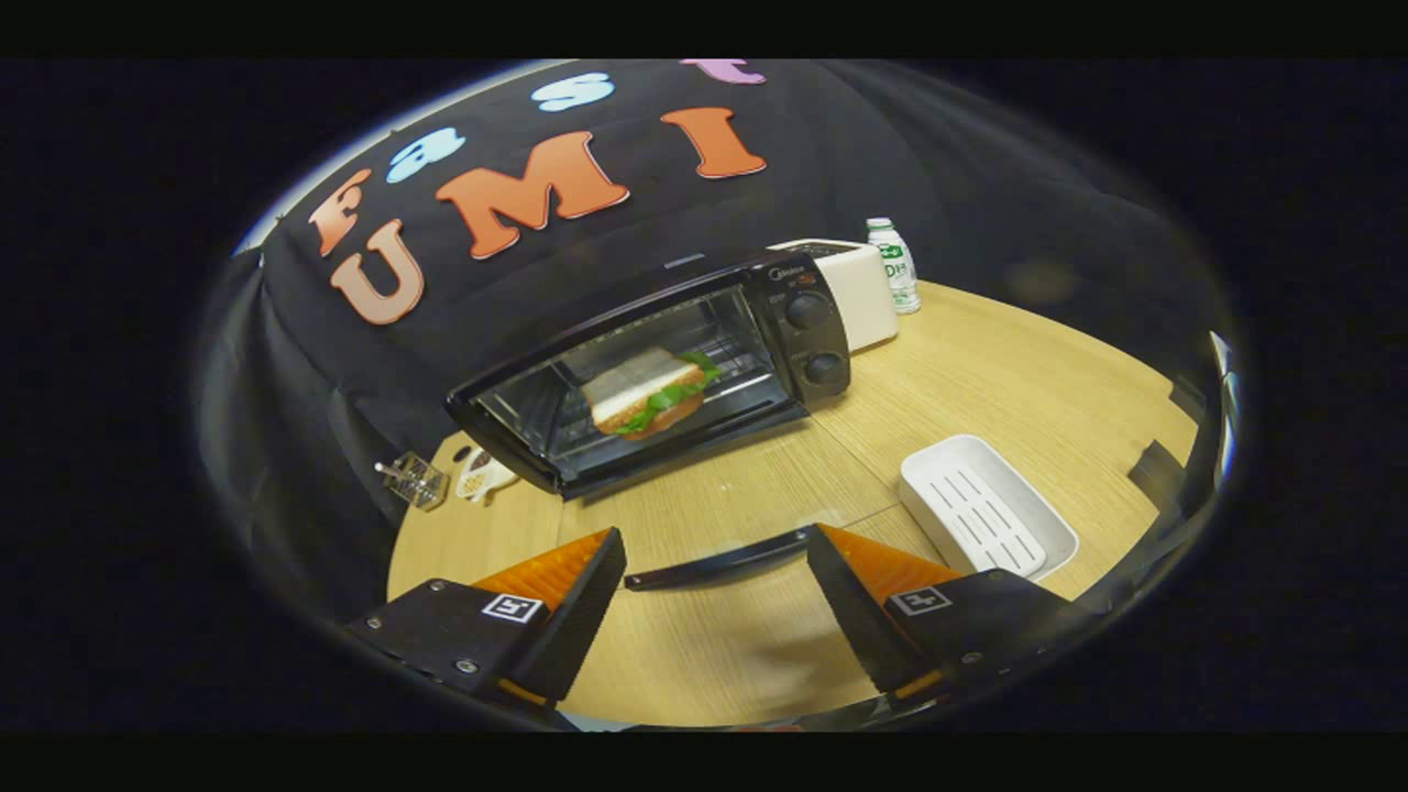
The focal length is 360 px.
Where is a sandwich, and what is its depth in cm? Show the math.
Location: (642, 394)
Edge pixels: (594, 422), (710, 361)
Apparent size = √((710 − 594)² + (422 − 361)²) = 131 px
True size ≈ 12.8 cm
Distance from the camera = focal length × true size / apparent size = 360 × 12.8 / 131 = 35.2 cm
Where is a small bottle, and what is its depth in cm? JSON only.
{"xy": [887, 240], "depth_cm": 41.4}
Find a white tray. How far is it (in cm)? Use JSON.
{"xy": [990, 520], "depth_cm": 18.6}
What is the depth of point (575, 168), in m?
0.51
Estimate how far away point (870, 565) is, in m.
0.10
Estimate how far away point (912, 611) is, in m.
0.07
